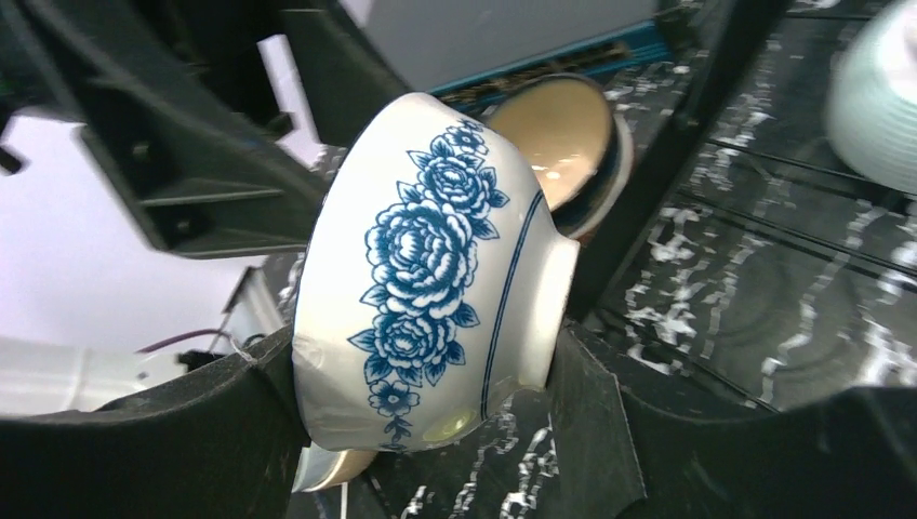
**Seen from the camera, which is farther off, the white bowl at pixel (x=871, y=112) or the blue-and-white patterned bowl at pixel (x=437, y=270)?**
the white bowl

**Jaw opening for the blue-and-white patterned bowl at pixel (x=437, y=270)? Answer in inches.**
2.6 inches

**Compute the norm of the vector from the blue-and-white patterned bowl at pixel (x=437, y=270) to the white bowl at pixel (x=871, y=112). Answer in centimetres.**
23.6 centimetres

